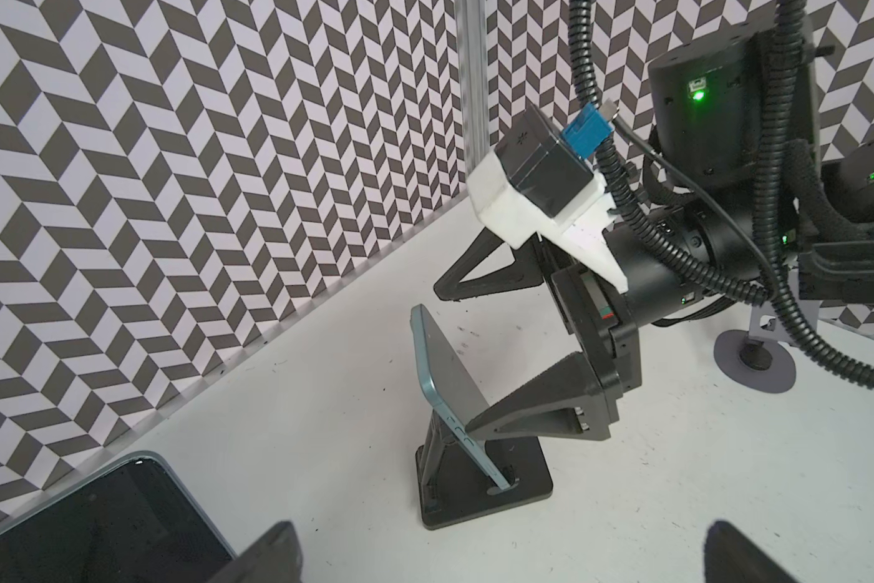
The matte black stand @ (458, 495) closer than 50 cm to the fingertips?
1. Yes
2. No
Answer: 1
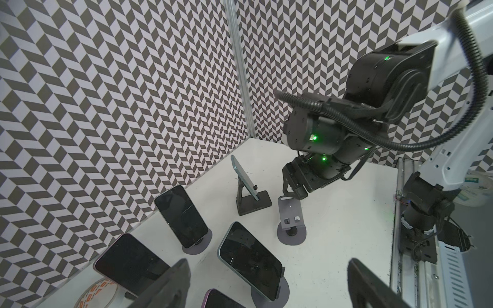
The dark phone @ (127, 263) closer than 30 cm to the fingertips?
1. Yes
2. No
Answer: 2
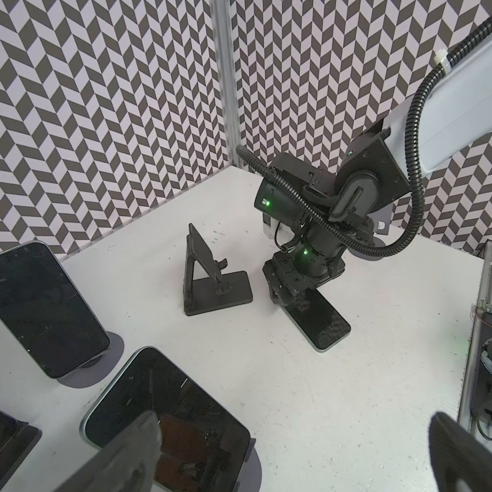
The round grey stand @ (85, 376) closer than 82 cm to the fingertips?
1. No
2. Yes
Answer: 2
